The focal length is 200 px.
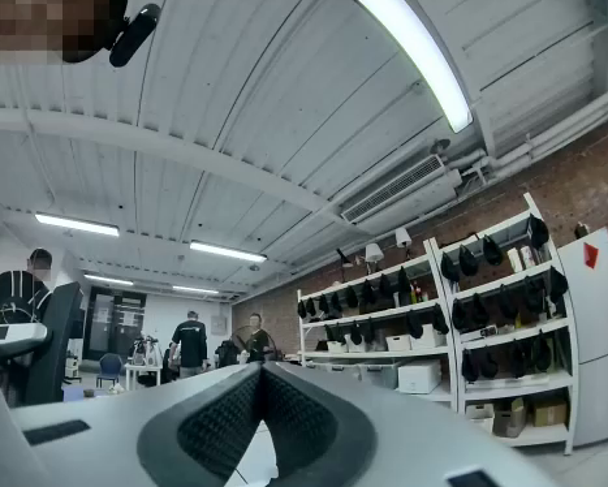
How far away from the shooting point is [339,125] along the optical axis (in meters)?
1.736

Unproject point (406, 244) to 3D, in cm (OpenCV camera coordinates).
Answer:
(113.3, -1.0, 212.5)

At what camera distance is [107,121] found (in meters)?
1.092

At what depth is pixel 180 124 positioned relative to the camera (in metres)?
1.419

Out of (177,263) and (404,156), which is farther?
(177,263)

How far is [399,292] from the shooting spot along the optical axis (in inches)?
81.95

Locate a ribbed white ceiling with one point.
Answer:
(233, 85)

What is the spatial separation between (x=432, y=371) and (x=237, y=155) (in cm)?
290.4

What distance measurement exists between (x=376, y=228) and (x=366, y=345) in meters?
1.570

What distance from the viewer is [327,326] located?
8.442ft

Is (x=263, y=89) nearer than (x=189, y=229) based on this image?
Yes

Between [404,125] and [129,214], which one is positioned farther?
[129,214]

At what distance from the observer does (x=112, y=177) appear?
163.4 cm

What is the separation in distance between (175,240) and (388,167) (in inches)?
139.41

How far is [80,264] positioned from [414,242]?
7.342 metres

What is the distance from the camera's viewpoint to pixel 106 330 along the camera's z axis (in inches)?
133.89

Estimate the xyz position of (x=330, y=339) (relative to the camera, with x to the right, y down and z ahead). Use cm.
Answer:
(39.1, 128.7, 251.1)

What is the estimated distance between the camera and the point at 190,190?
2.160 m
